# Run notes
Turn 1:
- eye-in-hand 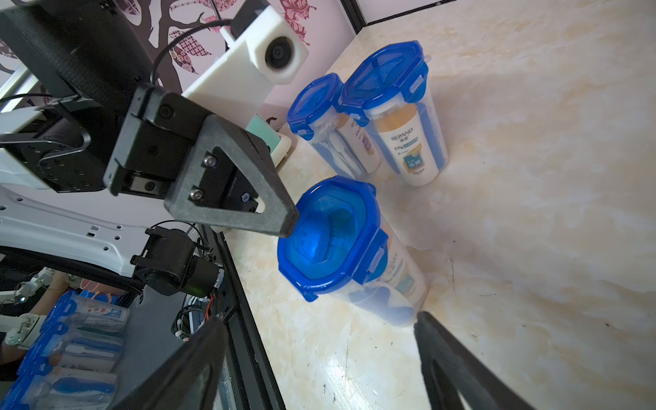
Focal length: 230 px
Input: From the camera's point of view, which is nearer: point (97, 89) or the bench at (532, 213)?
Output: point (97, 89)
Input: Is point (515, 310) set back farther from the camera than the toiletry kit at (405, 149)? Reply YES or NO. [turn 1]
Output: NO
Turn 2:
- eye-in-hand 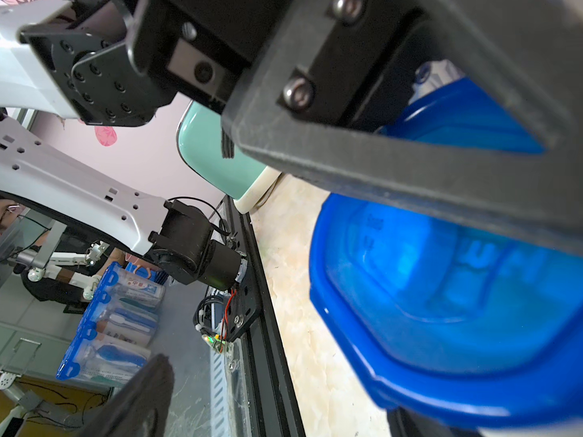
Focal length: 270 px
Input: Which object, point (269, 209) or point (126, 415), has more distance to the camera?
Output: point (269, 209)
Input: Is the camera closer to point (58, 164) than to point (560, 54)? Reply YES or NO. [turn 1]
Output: YES
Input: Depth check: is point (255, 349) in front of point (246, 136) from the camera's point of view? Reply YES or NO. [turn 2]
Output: NO
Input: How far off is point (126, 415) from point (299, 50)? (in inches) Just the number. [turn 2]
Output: 3.8
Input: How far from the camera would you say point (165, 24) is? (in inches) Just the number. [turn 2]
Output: 2.8
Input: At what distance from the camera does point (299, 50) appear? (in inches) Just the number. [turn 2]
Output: 2.7
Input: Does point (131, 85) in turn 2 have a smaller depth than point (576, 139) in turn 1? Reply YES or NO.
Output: YES
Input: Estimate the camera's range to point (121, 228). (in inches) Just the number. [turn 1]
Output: 14.2
